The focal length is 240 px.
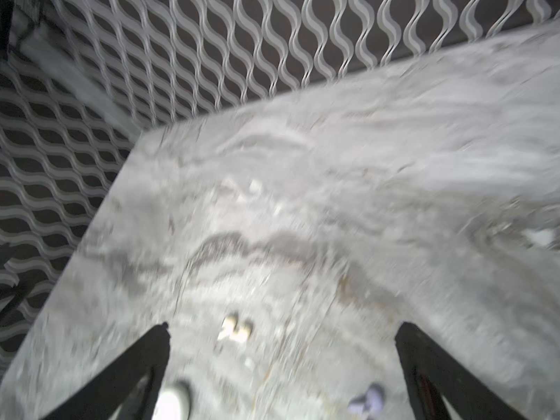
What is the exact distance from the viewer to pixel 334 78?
49.2cm

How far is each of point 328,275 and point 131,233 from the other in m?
0.43

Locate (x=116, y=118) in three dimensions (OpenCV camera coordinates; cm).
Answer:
(-49.1, -25.8, 70.9)

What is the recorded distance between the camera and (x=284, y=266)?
0.32m

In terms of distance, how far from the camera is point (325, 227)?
1.066ft

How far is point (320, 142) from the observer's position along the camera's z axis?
400 mm

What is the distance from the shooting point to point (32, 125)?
0.55 meters

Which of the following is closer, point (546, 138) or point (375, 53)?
point (546, 138)

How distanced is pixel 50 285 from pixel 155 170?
0.36 meters

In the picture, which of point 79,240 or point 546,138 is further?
point 79,240

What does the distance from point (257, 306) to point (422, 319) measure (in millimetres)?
191

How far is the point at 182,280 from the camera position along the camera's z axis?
0.39 meters

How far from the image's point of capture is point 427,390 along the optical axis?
81 millimetres

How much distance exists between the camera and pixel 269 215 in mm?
374

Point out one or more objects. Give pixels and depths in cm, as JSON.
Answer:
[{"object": "lilac earbud", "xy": [369, 400], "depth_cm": 22.3}]

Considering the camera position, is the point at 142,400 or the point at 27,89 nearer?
the point at 142,400

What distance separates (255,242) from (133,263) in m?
0.27

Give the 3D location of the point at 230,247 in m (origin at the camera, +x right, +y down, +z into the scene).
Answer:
(-0.079, 0.056, 0.378)
